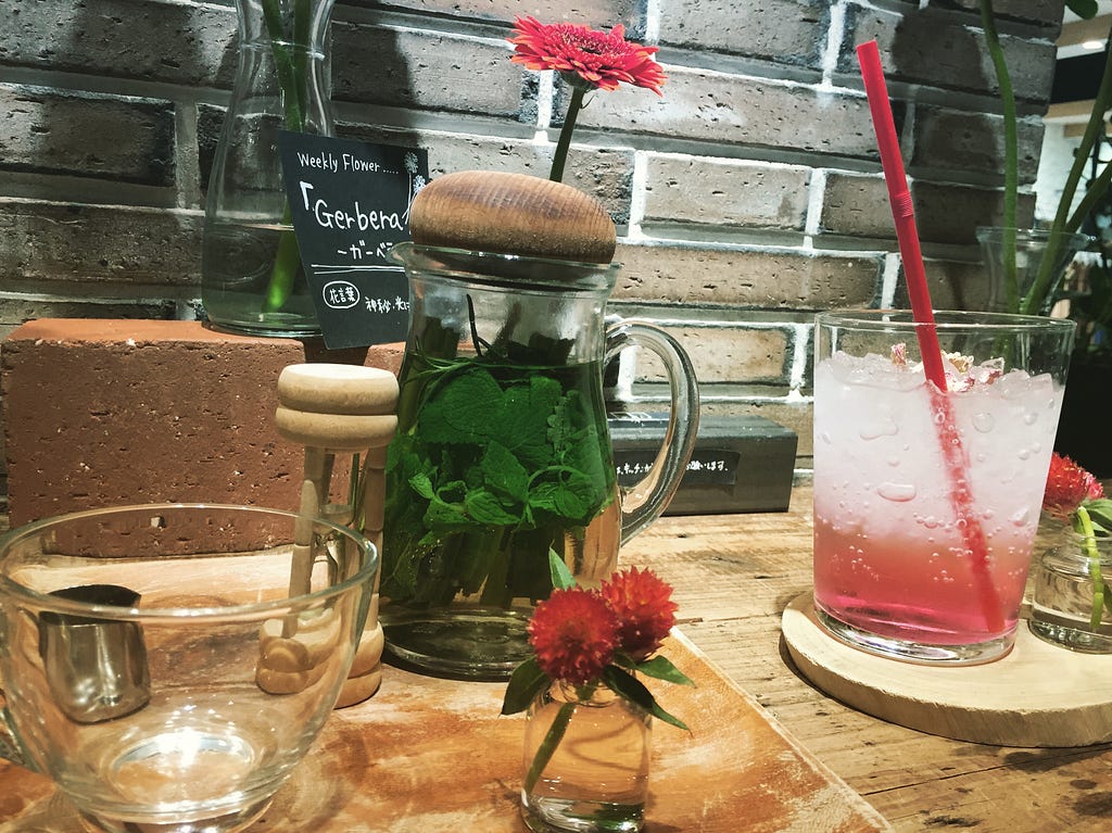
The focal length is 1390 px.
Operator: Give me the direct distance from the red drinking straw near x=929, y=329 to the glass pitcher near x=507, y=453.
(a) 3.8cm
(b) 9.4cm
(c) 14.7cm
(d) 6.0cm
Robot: c
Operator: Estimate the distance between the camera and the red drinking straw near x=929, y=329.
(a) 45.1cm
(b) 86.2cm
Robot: a
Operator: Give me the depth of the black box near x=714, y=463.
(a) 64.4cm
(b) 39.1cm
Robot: a
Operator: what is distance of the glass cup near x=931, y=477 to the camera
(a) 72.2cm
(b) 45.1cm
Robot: b
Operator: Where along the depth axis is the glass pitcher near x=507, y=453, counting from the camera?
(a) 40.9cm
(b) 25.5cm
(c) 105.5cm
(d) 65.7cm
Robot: a
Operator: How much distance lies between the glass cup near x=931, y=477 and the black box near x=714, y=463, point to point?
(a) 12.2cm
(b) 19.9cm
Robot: b
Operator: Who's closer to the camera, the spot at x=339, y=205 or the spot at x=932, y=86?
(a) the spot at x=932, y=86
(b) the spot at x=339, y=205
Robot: b
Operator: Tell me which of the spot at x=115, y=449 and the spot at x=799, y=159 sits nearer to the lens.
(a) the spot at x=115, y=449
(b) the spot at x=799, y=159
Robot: a
